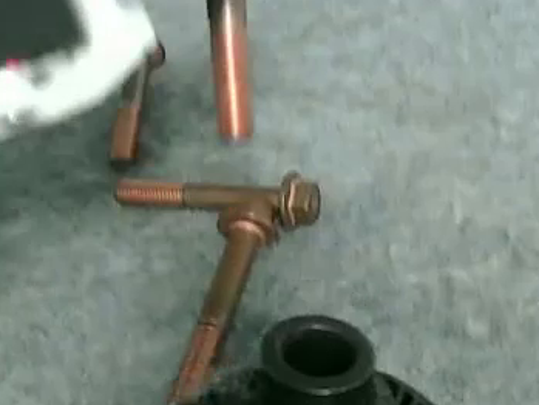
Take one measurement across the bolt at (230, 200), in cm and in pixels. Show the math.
Real size ≈ 7.3 cm
Edges: (119, 200), (320, 200)
Size in pixels = 320 − 119 = 201 px
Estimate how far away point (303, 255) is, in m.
0.231
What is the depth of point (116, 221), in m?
0.246
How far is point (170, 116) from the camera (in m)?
0.283
